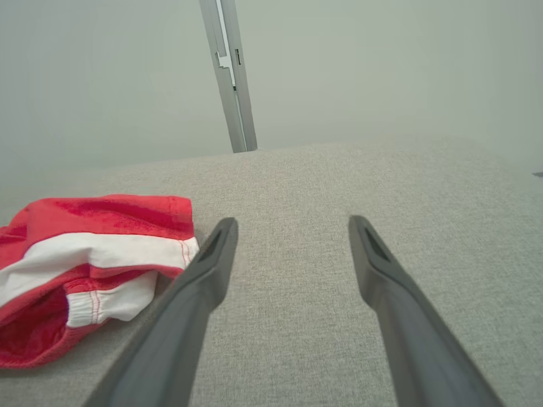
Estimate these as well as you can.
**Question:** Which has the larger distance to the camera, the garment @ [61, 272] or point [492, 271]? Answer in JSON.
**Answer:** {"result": "point [492, 271]"}

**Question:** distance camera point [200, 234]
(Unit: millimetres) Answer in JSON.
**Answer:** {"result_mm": 290}

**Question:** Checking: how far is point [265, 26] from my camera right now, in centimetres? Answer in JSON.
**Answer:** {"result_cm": 65.9}

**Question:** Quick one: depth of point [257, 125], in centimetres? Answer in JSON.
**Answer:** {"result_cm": 79.2}

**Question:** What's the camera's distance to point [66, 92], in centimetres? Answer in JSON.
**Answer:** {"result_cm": 72.5}

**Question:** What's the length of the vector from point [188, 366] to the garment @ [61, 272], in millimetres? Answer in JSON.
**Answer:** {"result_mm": 178}

